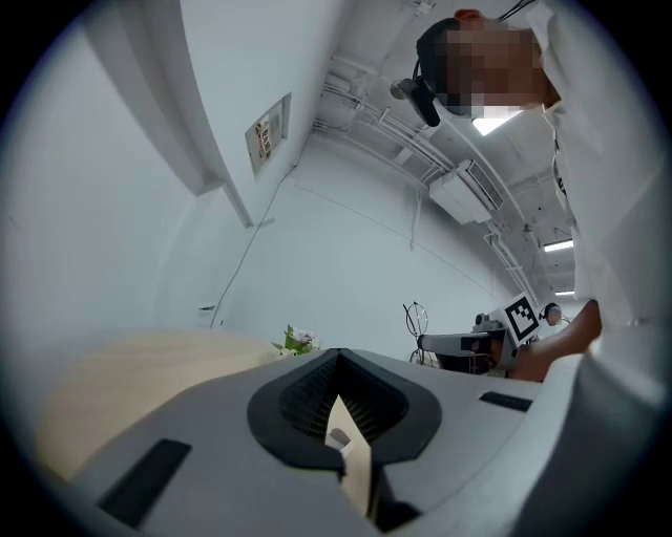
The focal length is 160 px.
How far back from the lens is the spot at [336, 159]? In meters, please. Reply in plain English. The camera depth at the spot at [336, 159] is 1.88 m.
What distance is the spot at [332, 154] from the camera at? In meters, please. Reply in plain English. The distance between the lens and the spot at [332, 154] is 1.87 m.
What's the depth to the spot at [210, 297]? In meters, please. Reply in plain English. The estimated depth of the spot at [210, 297] from the camera is 1.08 m.
